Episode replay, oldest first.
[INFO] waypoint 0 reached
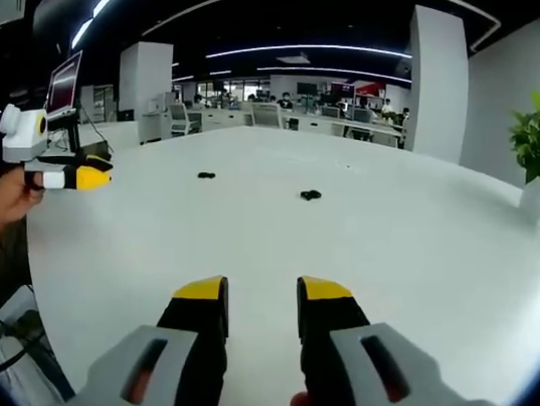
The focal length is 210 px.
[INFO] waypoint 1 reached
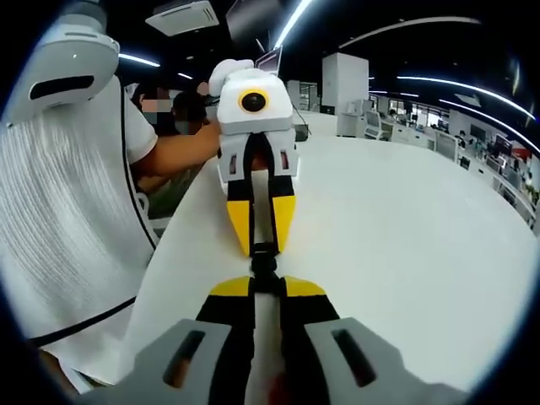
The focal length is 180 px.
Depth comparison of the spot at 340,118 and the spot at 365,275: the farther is the spot at 340,118.
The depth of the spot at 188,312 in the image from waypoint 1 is 10.5 centimetres.
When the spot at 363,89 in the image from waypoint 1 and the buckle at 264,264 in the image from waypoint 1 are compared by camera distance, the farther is the spot at 363,89 in the image from waypoint 1.
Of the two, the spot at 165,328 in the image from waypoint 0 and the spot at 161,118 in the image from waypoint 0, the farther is the spot at 161,118 in the image from waypoint 0.
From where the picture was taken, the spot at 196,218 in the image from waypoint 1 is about 21.0 centimetres away.
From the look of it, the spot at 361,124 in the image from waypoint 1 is 305.2 centimetres from the camera.
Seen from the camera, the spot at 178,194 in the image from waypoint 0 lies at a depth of 32.0 centimetres.
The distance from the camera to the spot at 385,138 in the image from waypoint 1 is 252.4 centimetres.
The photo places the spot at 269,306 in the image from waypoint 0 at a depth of 15.3 centimetres.
